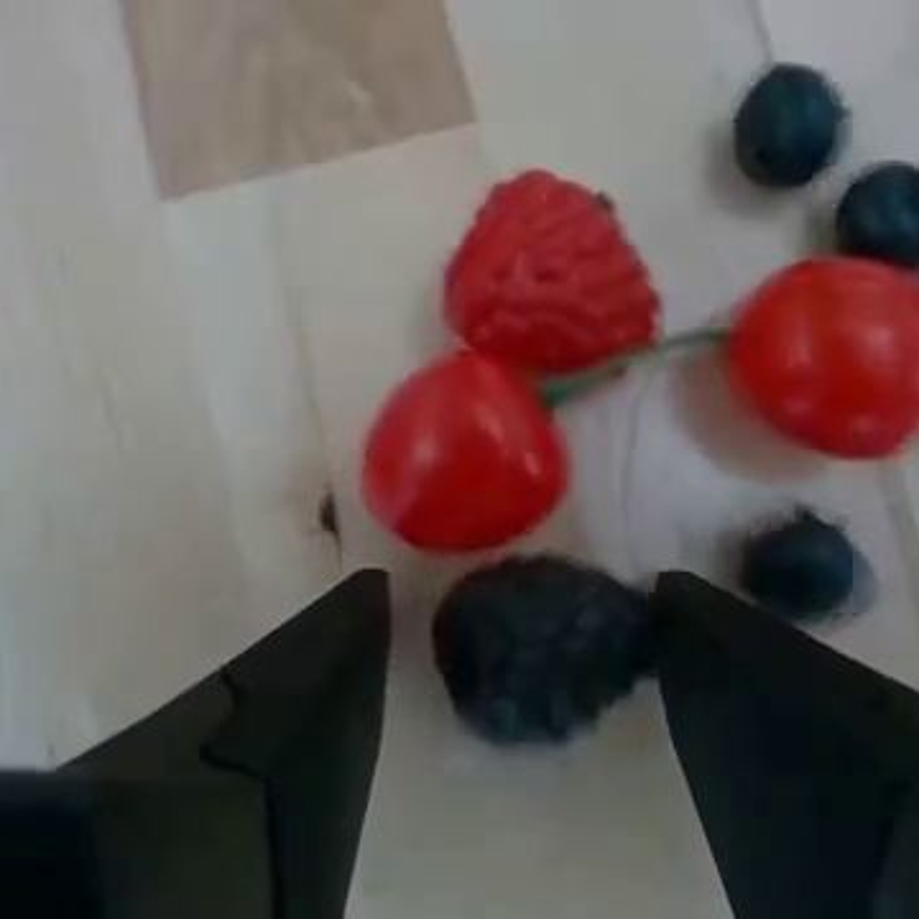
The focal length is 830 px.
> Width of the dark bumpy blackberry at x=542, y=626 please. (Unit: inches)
1.0 inches
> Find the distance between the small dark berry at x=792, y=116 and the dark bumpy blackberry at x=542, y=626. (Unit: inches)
2.8 inches
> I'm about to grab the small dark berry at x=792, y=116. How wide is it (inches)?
0.5 inches
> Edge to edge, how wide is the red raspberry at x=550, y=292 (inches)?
0.9 inches
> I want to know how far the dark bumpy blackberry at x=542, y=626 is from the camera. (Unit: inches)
3.7 inches
